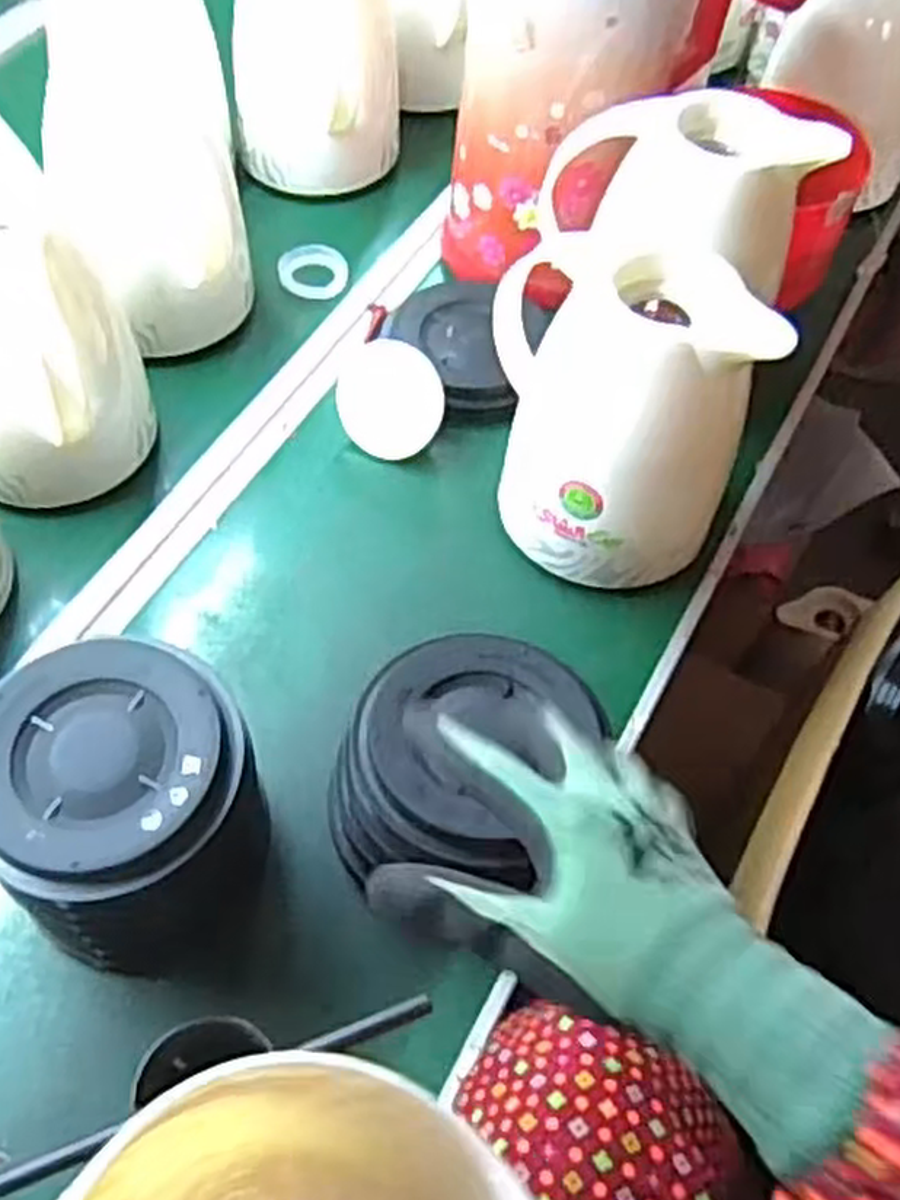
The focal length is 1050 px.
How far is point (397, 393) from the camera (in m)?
0.805
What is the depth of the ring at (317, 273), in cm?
95.5
